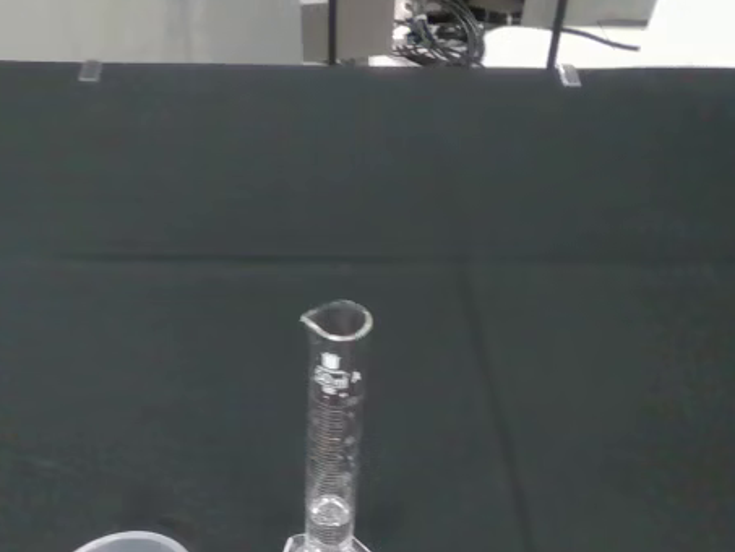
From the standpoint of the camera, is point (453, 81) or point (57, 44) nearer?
point (453, 81)

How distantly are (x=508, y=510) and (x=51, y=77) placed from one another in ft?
2.157

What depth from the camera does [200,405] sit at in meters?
0.660

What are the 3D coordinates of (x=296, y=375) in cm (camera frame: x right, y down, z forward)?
(-5.0, 7.0, 68.7)

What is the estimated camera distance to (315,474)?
497 millimetres

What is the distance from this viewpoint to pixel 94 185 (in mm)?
854

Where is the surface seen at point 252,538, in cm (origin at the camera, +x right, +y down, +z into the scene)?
(-6.8, 15.5, 58.0)

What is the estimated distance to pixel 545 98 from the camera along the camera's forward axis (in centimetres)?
101.6

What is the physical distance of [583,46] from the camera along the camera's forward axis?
2395mm

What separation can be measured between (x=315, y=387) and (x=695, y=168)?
0.588 m

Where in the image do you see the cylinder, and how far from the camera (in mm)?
(333,466), 489 mm

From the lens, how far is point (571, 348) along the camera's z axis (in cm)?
72.6

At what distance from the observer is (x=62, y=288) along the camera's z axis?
0.747 metres

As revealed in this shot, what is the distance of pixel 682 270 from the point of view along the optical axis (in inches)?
31.69

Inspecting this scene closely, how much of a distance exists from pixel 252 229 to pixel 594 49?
175.3cm

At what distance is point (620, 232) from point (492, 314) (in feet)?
0.531

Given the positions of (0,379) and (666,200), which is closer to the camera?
(0,379)

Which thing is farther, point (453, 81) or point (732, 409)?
point (453, 81)
